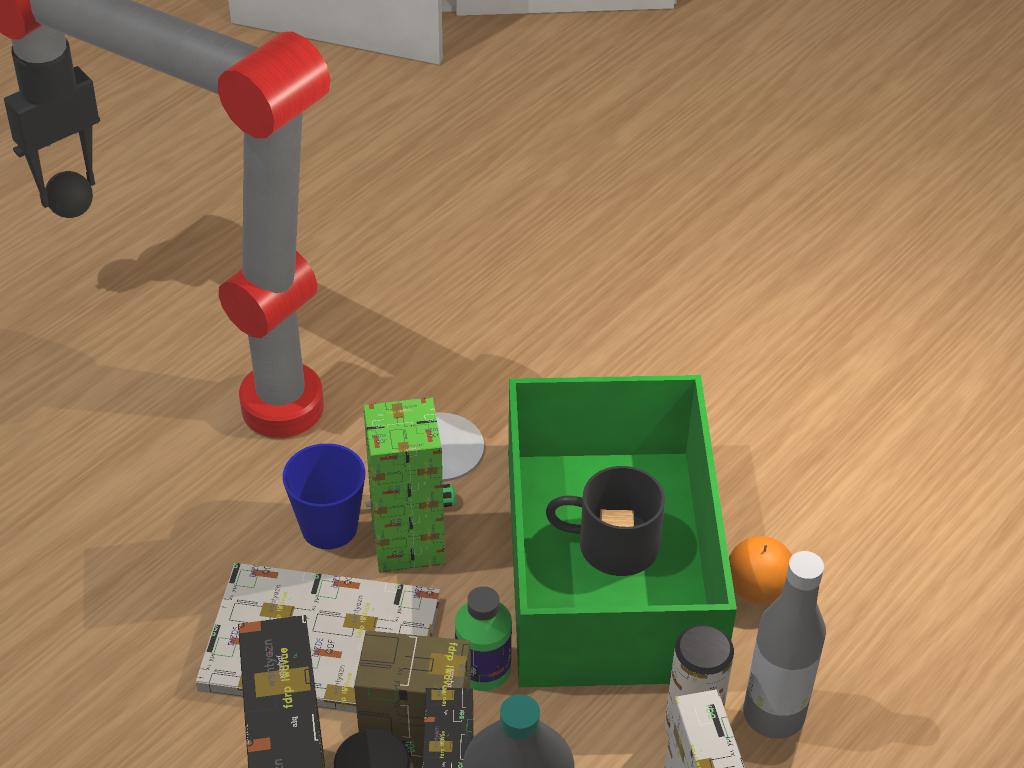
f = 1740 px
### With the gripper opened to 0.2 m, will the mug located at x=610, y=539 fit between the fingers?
Yes.

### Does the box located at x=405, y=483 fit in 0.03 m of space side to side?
No.

